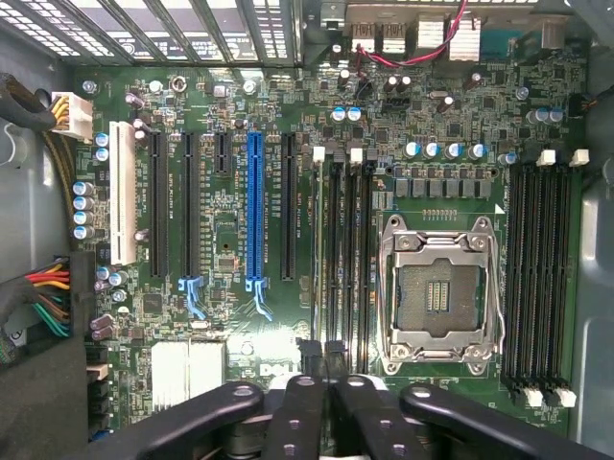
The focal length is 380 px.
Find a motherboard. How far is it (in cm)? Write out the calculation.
Pixel: (367, 208)
Opposite edges: (79, 242), (577, 242)
Size in pixels = 577 − 79 = 498 px
Physical size ≈ 31.9 cm
Distance from the camera = focal length × physical size ÷ size in pixels = 380 × 31.9 ÷ 498 = 24.3 cm
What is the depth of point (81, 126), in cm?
22.3
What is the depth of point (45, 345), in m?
0.200
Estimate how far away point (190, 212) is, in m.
0.234
